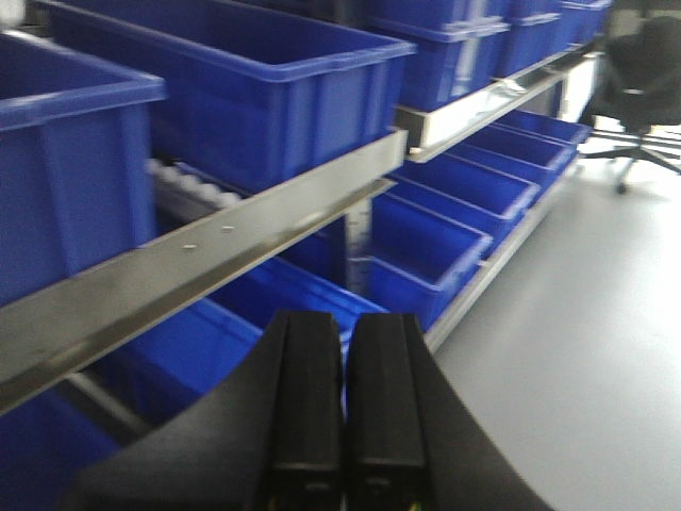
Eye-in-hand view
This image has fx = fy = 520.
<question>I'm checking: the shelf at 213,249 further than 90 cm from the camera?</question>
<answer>no</answer>
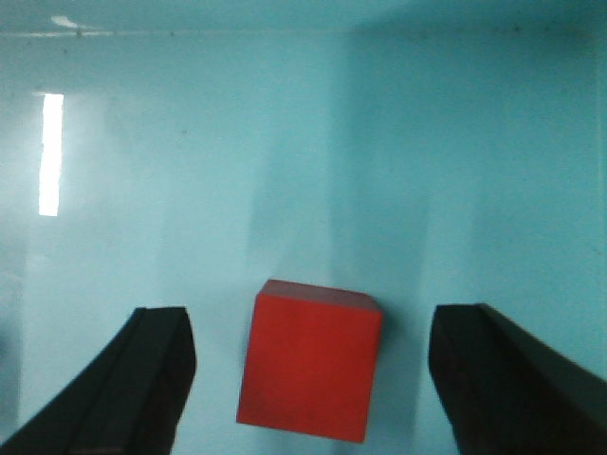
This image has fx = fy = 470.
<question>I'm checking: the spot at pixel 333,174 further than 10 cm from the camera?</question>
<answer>yes</answer>
